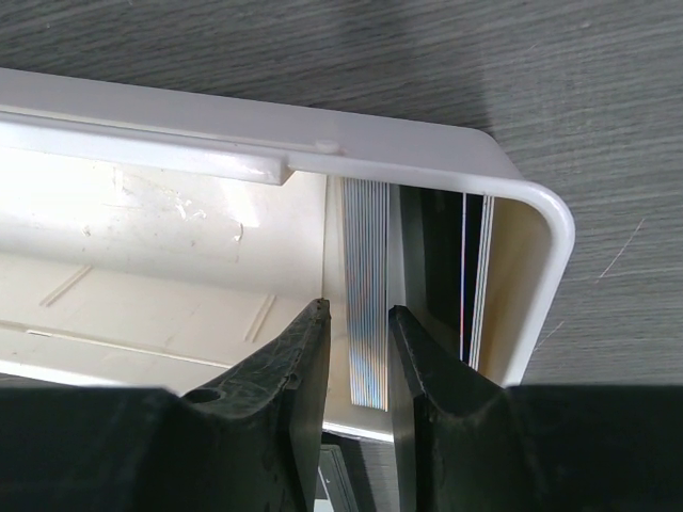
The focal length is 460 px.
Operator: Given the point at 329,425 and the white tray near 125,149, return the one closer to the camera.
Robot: white tray near 125,149
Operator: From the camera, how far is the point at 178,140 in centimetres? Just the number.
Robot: 11.3
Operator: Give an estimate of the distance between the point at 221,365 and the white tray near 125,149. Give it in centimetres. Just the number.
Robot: 9.0
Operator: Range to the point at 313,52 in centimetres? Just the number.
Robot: 15.2
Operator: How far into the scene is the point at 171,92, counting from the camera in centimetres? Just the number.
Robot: 16.0
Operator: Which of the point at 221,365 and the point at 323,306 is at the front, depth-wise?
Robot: point at 323,306
